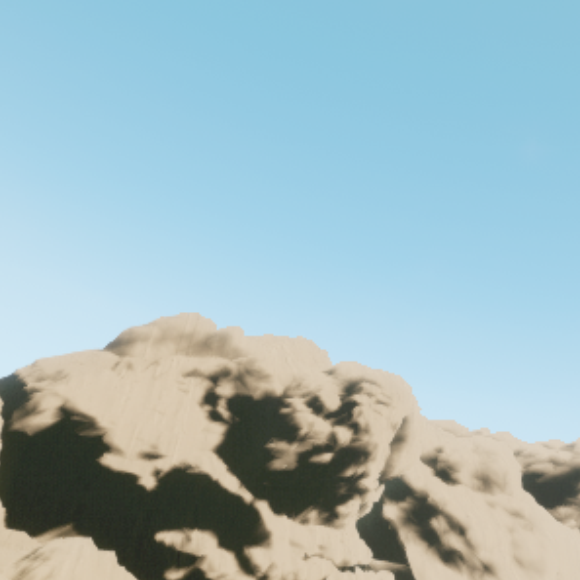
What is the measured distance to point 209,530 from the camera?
53.9 meters

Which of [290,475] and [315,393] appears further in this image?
[315,393]

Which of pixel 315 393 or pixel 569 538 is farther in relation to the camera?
pixel 569 538

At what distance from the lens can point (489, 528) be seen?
71.2m

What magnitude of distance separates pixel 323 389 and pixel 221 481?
15032 mm

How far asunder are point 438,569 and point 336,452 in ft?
70.2

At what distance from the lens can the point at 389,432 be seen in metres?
63.0

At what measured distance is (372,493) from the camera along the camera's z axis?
59937mm

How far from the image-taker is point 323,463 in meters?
57.9

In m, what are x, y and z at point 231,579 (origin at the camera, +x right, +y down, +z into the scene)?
(-4.80, 24.57, 50.02)

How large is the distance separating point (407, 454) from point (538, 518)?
22858mm

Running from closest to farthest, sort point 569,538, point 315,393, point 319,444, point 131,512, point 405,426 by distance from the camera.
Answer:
point 131,512 < point 319,444 < point 315,393 < point 405,426 < point 569,538

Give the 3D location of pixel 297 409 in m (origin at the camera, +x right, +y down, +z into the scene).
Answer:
(0.98, 12.60, 61.91)

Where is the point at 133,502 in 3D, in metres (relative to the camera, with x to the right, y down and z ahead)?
(-13.75, 19.54, 55.05)

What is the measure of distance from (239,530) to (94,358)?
2467cm

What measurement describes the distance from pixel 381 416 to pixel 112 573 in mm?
29046

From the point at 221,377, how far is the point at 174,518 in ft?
55.2

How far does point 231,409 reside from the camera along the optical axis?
64.7 meters

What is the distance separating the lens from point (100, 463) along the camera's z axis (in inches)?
2173

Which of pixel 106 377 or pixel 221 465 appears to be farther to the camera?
pixel 106 377

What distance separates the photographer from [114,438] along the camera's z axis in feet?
185

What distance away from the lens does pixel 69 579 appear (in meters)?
39.1

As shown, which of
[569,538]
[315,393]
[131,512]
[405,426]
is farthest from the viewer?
[569,538]
